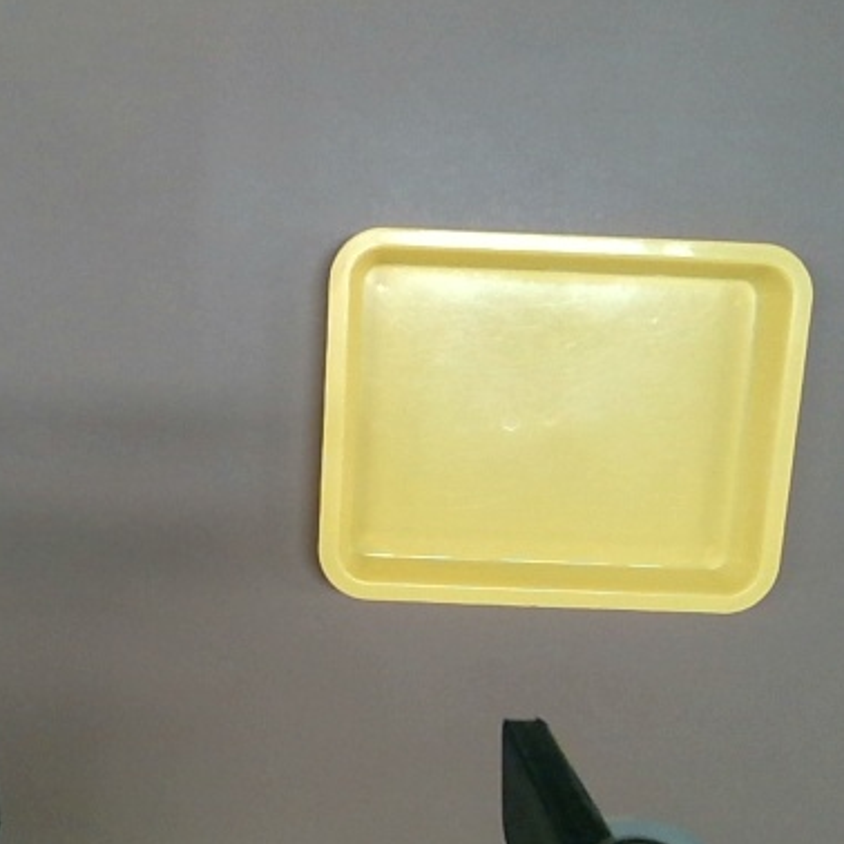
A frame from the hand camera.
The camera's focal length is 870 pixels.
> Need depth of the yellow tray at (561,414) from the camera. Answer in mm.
633 mm
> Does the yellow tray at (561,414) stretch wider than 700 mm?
no
